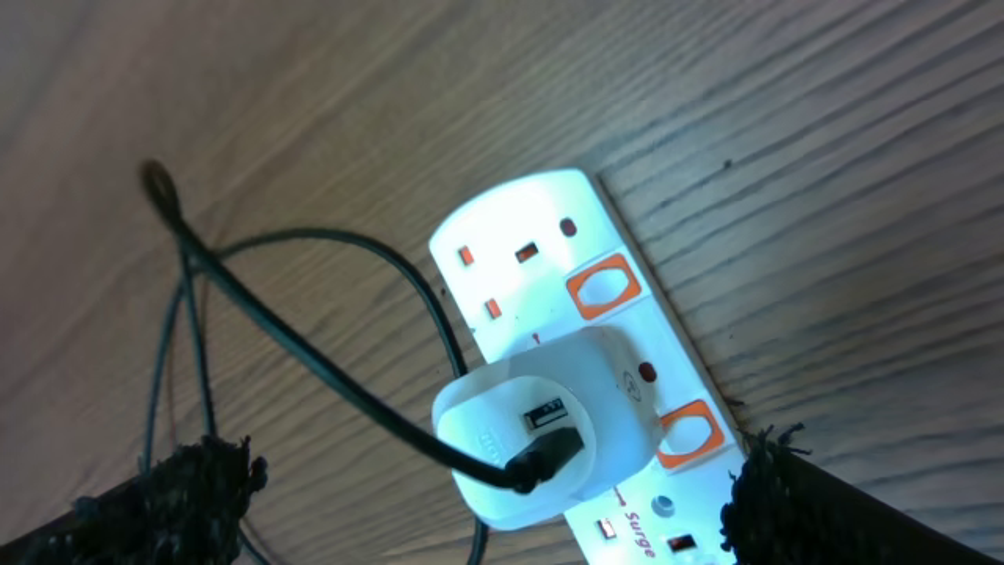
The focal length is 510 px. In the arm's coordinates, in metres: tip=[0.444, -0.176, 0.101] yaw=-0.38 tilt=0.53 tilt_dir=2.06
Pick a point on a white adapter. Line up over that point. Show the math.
White adapter: pixel (562, 385)
Spot straight below the gripper: (573, 390)
Offset right in the image ≈ -0.004 m
Offset up in the image ≈ 0.001 m
Image right, in the arm's axes = (cos(yaw), sin(yaw)) = (cos(-0.38), sin(-0.38)) = (0.929, -0.371)
Image up, in the arm's axes = (-sin(yaw), cos(yaw)) = (0.371, 0.929)
Move = offset right × image right + offset up × image up = -0.004 × (0.929, -0.371) + 0.001 × (0.371, 0.929) = (-0.003, 0.002) m
New position = tip + move = (0.444, -0.176) + (-0.003, 0.002) = (0.441, -0.174) m
Distance to move = √((-0.003)² + 0.002²) = 0.004 m
Lined up already (within 0.02 m)? 0.004 < 0.02, so yes
